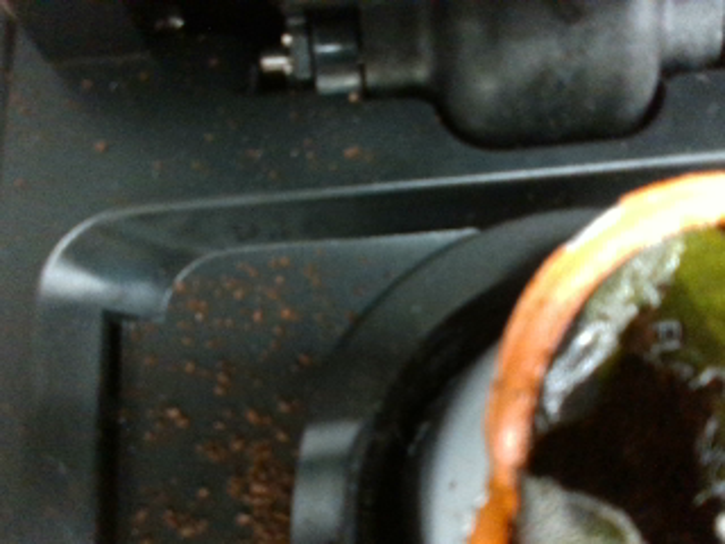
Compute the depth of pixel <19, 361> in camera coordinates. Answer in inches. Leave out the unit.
2.5
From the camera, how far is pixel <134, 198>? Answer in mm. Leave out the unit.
68
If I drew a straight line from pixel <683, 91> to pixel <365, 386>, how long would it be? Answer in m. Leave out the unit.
0.044
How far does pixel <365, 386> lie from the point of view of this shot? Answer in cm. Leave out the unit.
6.2
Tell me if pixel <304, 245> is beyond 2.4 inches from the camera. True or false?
True.
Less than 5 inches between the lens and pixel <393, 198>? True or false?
True.
